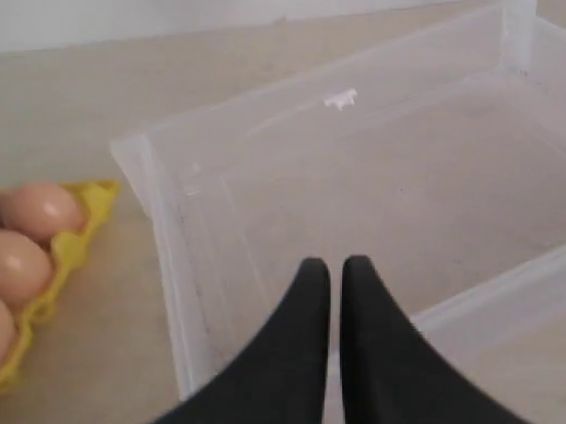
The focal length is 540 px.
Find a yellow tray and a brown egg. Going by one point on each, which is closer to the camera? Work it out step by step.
Yellow tray: pixel (95, 195), depth ≈ 38.2 cm
Brown egg: pixel (20, 267), depth ≈ 30.9 cm
Compare the depths: 30.9 < 38.2
Answer: brown egg
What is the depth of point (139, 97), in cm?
59.7
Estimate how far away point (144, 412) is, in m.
0.283
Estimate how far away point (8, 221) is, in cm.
34.2
